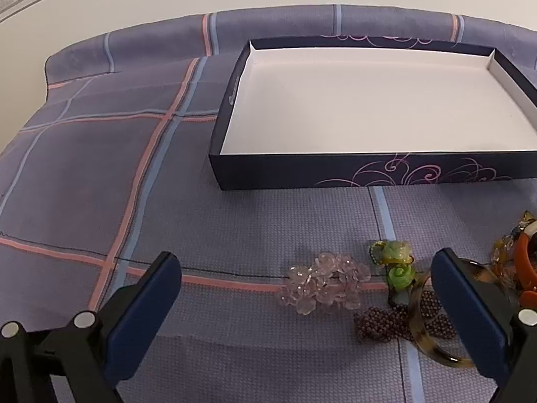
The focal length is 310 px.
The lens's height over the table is 6 inches.
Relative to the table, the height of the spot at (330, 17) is 1 inch.
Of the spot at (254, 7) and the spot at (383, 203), the spot at (254, 7) is higher.
